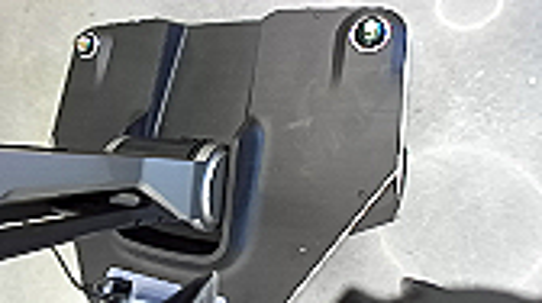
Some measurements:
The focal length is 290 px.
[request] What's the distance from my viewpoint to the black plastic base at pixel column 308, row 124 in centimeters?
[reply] 42.8 centimetres
